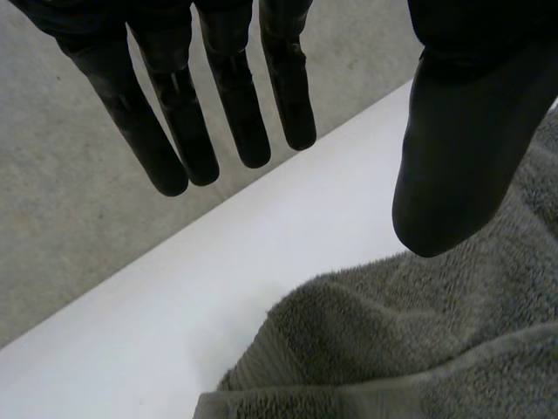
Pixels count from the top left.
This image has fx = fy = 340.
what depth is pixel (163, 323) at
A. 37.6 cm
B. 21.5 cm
A.

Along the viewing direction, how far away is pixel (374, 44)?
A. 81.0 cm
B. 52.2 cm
A.

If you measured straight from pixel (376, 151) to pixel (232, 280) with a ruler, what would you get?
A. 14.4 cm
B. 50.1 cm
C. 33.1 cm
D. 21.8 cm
C.

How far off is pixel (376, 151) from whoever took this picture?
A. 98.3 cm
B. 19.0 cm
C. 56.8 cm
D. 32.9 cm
C.

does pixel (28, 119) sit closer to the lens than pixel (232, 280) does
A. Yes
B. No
B.

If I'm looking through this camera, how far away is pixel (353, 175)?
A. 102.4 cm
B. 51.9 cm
B.

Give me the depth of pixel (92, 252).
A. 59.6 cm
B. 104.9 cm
A.

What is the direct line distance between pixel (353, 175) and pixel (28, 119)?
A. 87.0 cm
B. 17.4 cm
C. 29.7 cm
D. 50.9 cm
D.

